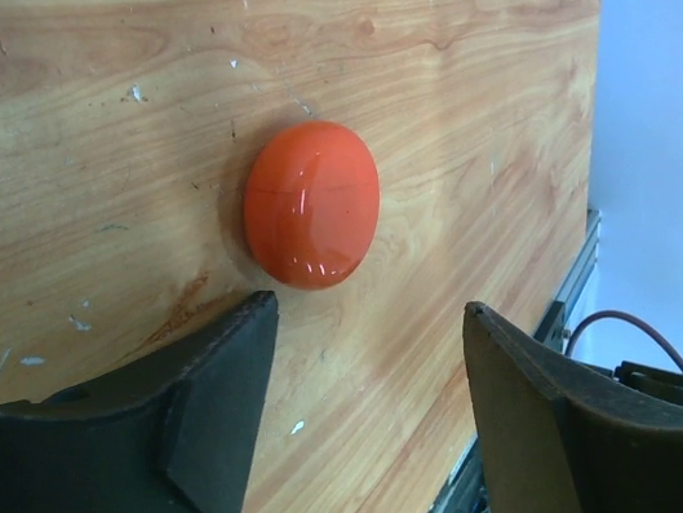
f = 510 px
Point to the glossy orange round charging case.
column 311, row 203
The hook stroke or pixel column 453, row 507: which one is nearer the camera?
There isn't a hook stroke in this view.
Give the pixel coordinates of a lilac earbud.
I can't find the lilac earbud in this picture.
